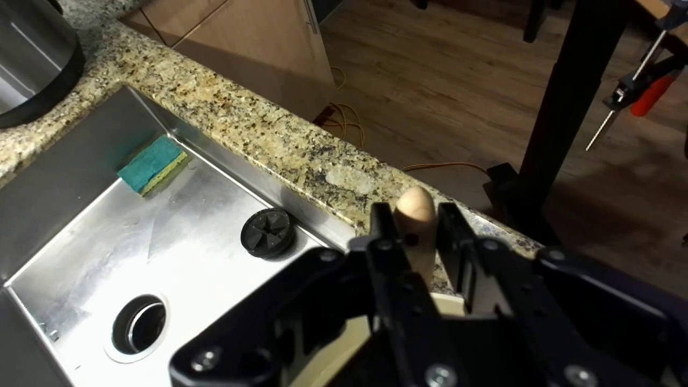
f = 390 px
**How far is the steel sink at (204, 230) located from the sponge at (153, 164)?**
around 17.6 centimeters

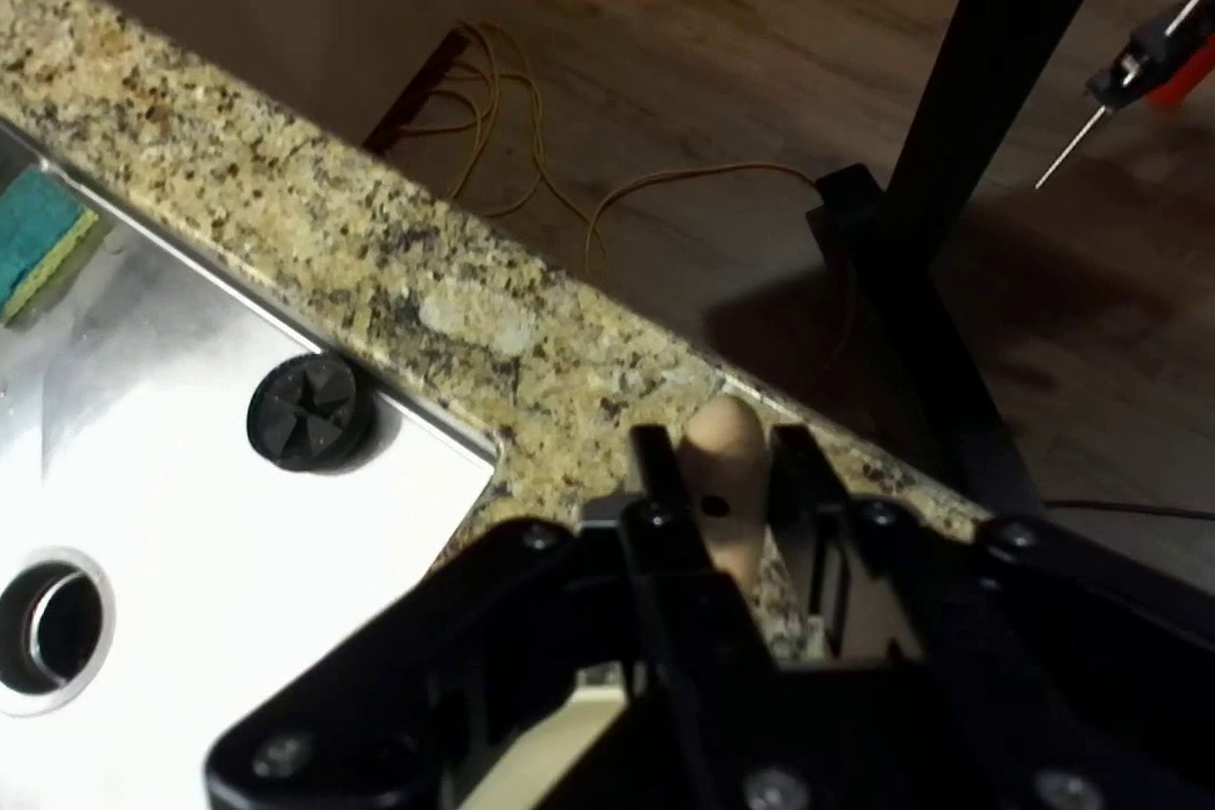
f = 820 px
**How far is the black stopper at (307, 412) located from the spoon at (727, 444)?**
around 45.4 centimeters

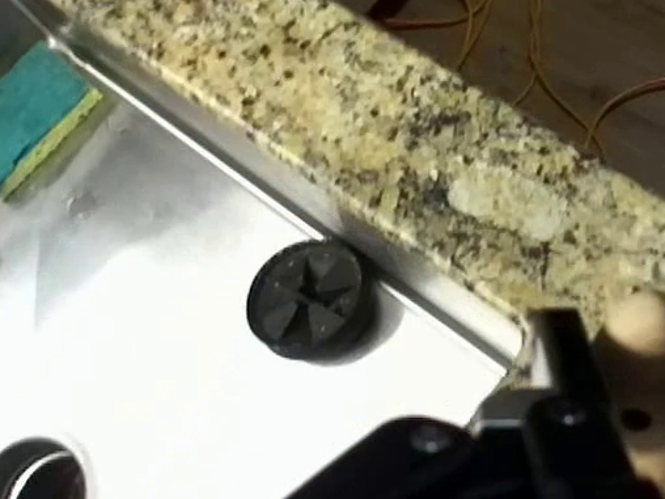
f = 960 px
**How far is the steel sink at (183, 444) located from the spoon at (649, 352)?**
around 54.6 centimeters

